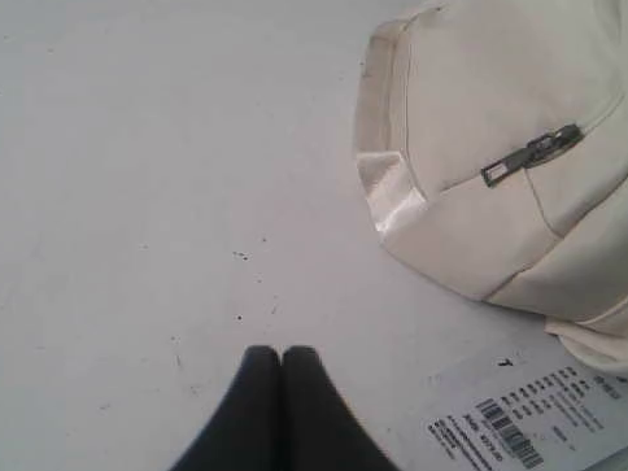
**What's the depth to the spot at pixel <428, 349>? A rough figure will do. Say it as you would aloud.**
twenty-eight centimetres

**Tell me how far into the scene the tag at <540, 439> sits, measured from the camera. A rough figure will do. Say it as you would aloud.**
twenty-five centimetres

**Quick one: depth of the black barcode at <507, 434>? A rough figure will do. Say it as you would aloud.**
twenty-six centimetres

**How much distance separates the camera from the spot at pixel <300, 431>? A rough figure will do. Say it as you would aloud.**
nine centimetres

**From the camera's point of view, which is nearer: the spot at pixel <593, 131> or the spot at pixel <306, 112>?**
the spot at pixel <593, 131>

**What distance is the spot at pixel <326, 345> from the camera at? A rough figure will do. Say it as you would aloud.**
twenty-eight centimetres

**Which sits further from the lens, the spot at pixel <35, 395> or the spot at pixel <427, 292>?**
the spot at pixel <427, 292>

